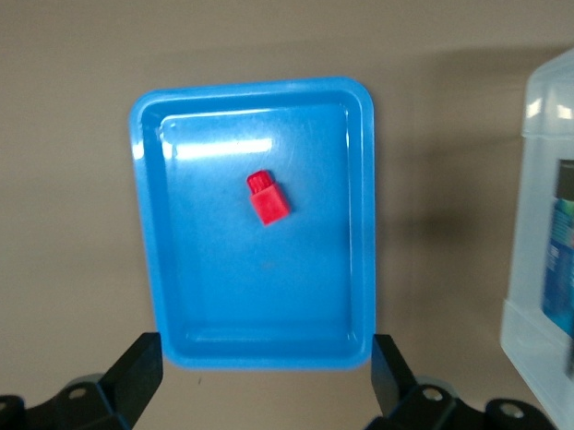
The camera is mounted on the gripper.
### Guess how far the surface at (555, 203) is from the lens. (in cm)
Its depth is about 32.4 cm.

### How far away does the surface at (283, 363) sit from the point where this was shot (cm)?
About 43.6 cm from the camera.

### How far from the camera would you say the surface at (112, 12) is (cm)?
The surface at (112, 12) sits about 39.6 cm away.

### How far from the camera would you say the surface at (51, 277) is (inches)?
Around 18.3 in.

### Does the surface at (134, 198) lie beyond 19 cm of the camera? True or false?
True.

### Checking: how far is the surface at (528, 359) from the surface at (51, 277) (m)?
I get 0.575 m.

